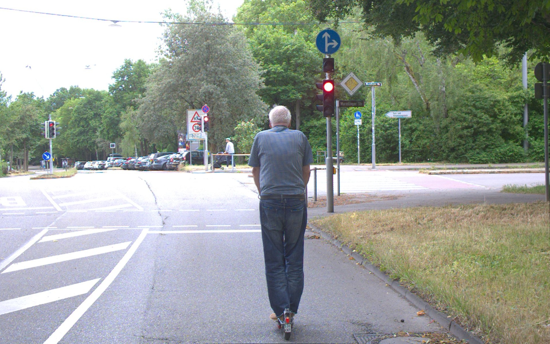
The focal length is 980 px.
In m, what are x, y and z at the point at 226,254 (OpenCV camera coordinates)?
(-0.74, 1.25, 15.03)

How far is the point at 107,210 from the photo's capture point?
80.5 ft

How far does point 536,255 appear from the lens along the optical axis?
1086 centimetres

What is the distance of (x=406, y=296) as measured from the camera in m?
10.5

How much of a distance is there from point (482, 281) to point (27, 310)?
14.5 feet

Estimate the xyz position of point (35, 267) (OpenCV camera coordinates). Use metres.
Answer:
(-3.24, 1.28, 13.28)

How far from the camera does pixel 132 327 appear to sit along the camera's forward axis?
8823mm

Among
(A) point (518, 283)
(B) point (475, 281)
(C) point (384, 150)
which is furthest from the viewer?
(C) point (384, 150)

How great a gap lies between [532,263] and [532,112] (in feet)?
149

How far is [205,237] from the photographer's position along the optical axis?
1765 centimetres

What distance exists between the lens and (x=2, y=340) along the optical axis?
26.4 ft

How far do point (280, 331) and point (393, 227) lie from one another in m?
7.87

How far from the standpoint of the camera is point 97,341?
804 centimetres

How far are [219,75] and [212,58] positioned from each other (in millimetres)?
1173

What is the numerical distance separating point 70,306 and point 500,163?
43.0 m

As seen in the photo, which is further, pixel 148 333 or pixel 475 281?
pixel 475 281

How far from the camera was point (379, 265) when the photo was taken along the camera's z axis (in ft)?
40.8

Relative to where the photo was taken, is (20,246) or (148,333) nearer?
(148,333)

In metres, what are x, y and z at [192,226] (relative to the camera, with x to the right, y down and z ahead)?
(-1.70, 1.11, 20.27)

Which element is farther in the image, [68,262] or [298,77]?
[298,77]

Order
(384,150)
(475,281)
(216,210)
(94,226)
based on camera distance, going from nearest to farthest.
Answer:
(475,281)
(94,226)
(216,210)
(384,150)

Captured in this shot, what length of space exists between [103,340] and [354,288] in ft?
12.4

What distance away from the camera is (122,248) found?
15.7m
